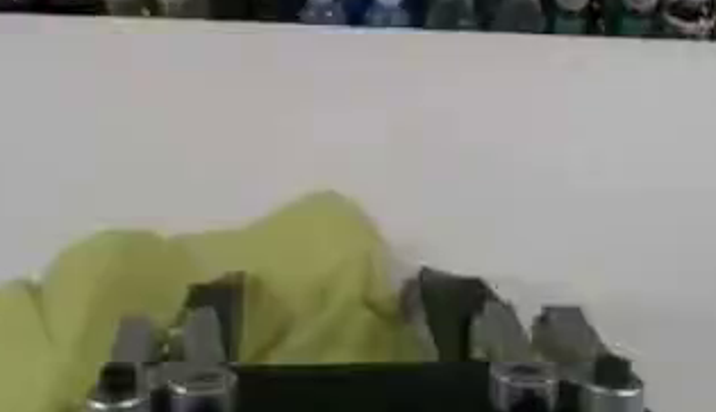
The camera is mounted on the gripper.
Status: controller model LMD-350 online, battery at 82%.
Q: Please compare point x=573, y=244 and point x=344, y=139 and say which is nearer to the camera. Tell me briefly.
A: In the depth comparison of point x=573, y=244 and point x=344, y=139, the closer one is point x=573, y=244.
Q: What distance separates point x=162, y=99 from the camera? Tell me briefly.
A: Measured from the camera, point x=162, y=99 is 31.0 centimetres away.
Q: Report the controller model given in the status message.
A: LMD-350
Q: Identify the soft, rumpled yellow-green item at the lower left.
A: It is a piece of crumpled fabric, possibly a garment such as a T-shirt.
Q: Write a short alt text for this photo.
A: Gripper over crumpled fabric on a white surface
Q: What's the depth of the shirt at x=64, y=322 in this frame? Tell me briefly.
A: The camera sees the shirt at x=64, y=322 at a depth of 21.4 centimetres.
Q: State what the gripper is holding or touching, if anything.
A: The gripper appears to be at a crumpled yellow-green cloth, though it's unclear whether it has a grip on it.
